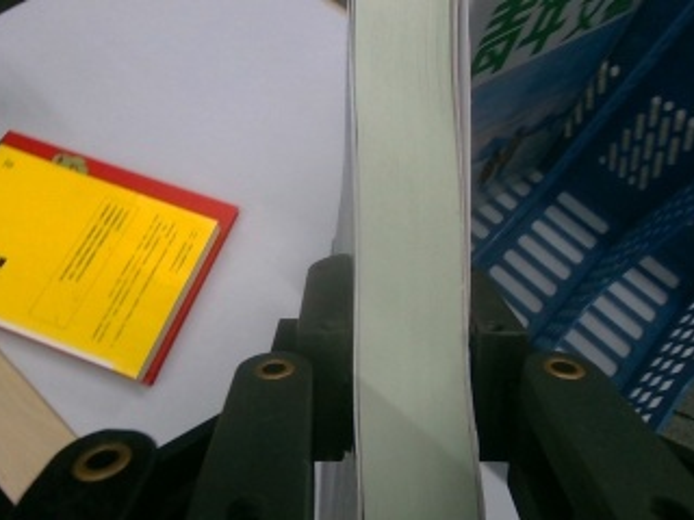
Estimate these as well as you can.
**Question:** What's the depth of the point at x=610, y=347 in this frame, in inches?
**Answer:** 16.6 inches

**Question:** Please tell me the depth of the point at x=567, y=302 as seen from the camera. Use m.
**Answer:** 0.423 metres

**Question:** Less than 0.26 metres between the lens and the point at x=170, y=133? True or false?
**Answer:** false

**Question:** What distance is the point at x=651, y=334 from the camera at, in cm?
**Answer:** 42.9 centimetres

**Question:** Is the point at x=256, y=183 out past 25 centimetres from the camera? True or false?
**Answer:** true

